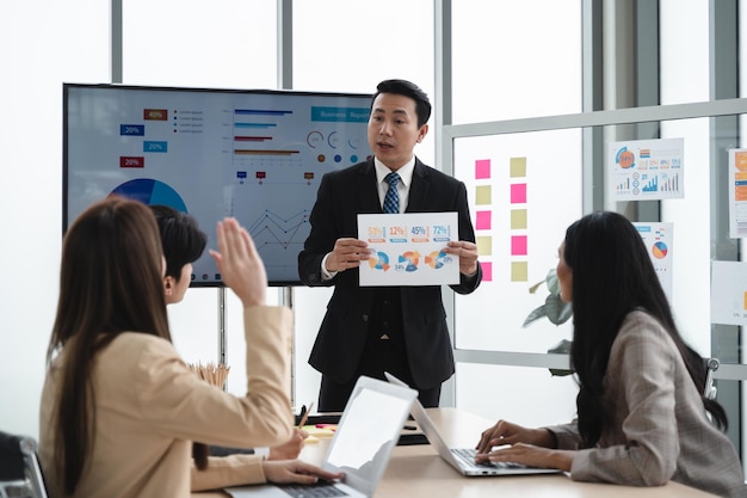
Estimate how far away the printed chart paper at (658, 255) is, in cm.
412.9
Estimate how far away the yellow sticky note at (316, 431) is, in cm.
252.3
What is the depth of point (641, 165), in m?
4.164
